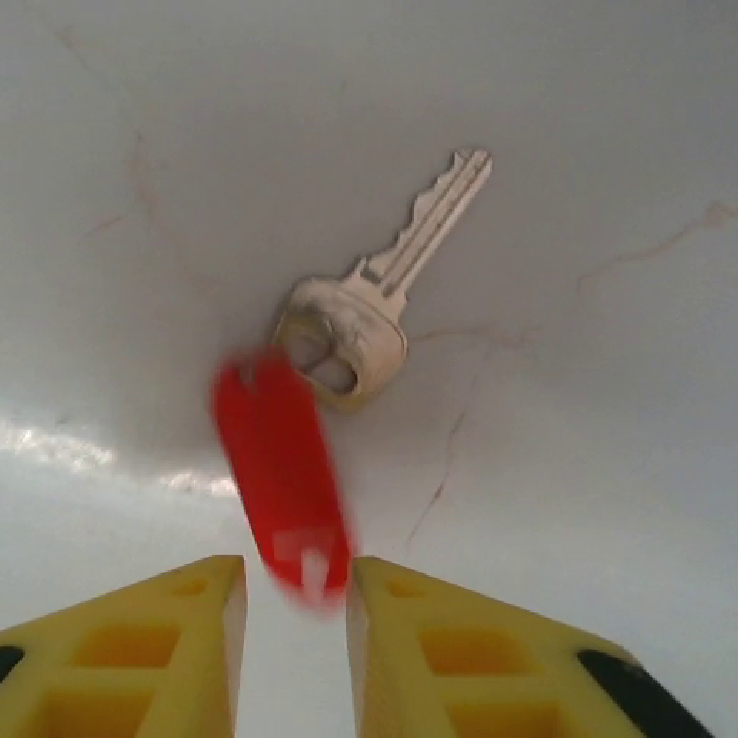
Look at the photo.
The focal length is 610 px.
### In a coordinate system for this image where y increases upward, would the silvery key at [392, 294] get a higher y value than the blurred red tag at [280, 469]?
yes

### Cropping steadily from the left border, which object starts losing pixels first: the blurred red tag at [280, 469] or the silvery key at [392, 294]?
the blurred red tag

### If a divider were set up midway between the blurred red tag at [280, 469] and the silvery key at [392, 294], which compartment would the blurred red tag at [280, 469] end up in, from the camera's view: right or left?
left

